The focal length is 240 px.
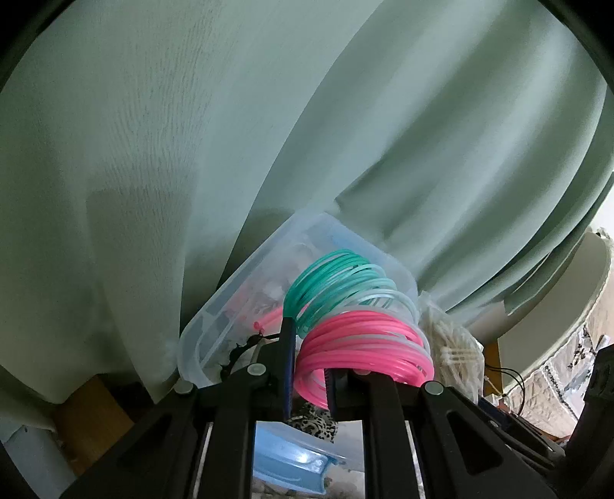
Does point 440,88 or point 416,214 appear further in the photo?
point 416,214

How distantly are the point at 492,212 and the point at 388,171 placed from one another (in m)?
0.254

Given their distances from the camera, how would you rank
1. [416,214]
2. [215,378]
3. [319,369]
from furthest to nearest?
[416,214] > [215,378] > [319,369]

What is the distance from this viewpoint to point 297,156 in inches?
14.62

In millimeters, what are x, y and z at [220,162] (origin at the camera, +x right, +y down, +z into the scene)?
(-85, -101, 210)

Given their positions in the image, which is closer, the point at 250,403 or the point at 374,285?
the point at 250,403

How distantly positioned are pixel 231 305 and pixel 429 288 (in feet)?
1.571

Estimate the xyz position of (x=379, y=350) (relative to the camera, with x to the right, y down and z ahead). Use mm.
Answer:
(27, 31, 78)

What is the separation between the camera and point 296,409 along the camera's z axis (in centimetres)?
21.5

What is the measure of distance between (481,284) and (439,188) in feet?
0.843

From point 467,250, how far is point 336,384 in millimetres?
504

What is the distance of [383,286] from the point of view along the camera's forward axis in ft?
0.371

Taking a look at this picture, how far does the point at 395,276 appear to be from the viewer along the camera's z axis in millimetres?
348

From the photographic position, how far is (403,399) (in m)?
0.065

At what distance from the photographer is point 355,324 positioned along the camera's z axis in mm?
91

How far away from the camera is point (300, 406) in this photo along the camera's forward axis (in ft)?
0.709

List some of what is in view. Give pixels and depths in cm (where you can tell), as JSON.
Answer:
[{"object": "blue lid", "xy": [288, 457], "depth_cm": 13.2}, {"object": "clear plastic container", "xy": [215, 307]}]

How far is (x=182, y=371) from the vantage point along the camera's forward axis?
4.71 inches
